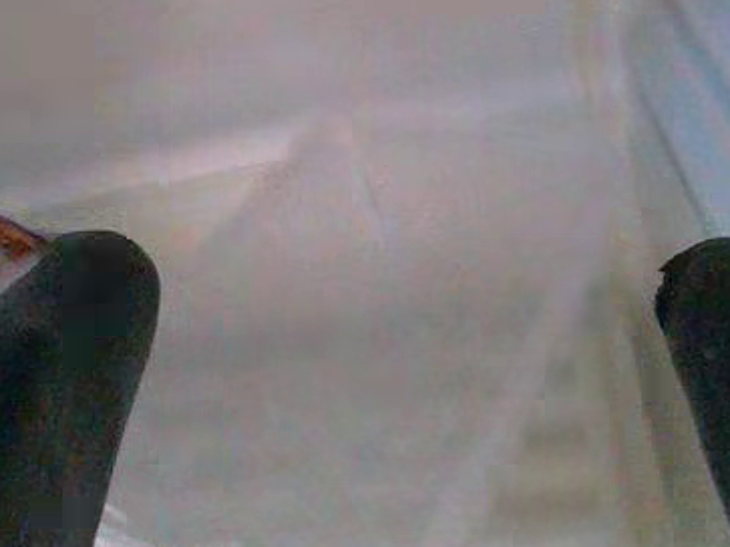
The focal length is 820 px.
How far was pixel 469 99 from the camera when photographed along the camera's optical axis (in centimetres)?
34.2

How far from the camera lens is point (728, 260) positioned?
0.302ft

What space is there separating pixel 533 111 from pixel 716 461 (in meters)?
0.27

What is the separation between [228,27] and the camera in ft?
1.09

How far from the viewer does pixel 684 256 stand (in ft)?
0.33

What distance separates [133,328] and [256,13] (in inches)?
10.25

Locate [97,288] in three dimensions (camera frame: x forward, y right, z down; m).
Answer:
(0.086, -0.029, 0.002)

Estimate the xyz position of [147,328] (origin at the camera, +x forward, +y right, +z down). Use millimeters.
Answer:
(100, -27, 7)

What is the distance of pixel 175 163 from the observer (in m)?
0.37

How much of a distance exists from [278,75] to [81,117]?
96 mm

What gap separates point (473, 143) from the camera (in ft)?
1.16

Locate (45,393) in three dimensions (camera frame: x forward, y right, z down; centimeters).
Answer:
(7.1, -2.8, 1.0)

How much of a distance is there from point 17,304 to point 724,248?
7.7 centimetres

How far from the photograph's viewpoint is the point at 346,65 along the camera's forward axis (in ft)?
1.10

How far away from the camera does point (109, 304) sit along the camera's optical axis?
0.09 metres

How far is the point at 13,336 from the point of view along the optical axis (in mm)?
73
